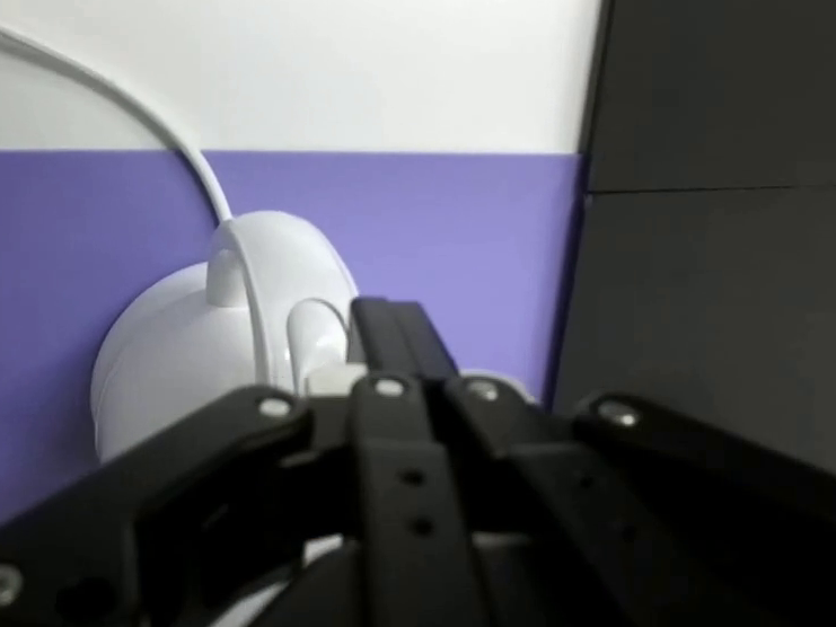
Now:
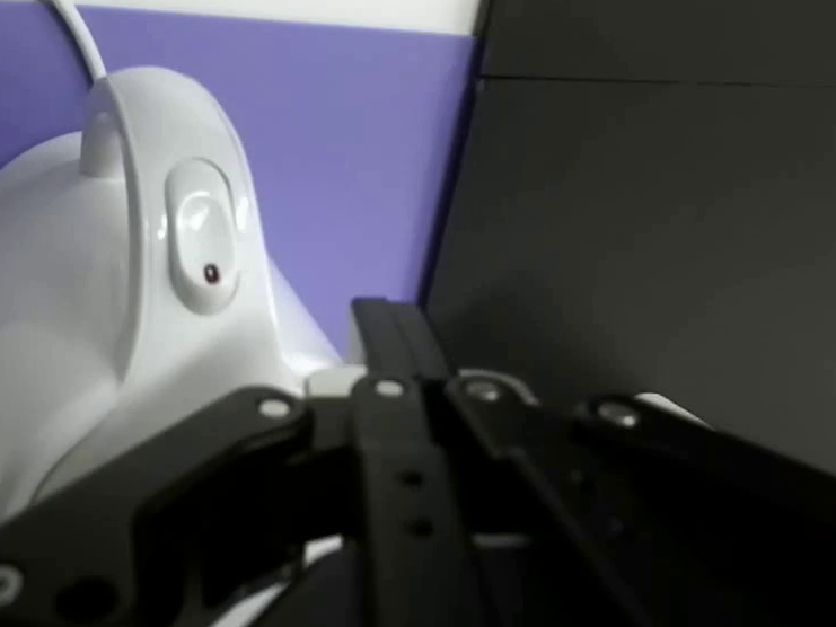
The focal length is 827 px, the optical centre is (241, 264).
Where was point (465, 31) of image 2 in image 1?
[570, 149]
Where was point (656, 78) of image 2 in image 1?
[776, 184]
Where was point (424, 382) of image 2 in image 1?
on the gripper
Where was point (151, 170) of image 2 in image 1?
[273, 309]
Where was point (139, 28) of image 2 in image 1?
[260, 167]
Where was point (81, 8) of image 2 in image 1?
[207, 153]
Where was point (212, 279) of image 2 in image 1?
hidden
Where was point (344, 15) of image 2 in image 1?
[449, 143]
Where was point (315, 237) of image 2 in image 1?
hidden
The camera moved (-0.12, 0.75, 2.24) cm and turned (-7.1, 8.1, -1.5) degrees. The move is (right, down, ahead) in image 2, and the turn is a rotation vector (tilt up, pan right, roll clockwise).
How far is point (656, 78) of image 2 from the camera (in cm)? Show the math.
In image 1: (776, 184)
Lens distortion: small
Corrected for the turn = (776, 184) rotated by (7.1, -8.1, 1.5) degrees = (634, 101)
Parallax in y = 101 − 78 = 23 px
Pixels from centre = 101 − 264 = -163 px
Depth = (focal length × move down − pixels from centre × move ahead) ÷ parallax = (827 × 0.75 − (-163) × 2.24) ÷ 23 = (620.25 − (-365.12)) ÷ 23 = 985.37 ÷ 23 = 42.8 cm
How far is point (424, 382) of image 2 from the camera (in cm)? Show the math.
In image 1: it moves with the camera, so can't triangulate
Depth by eye ≈ 13.4 cm
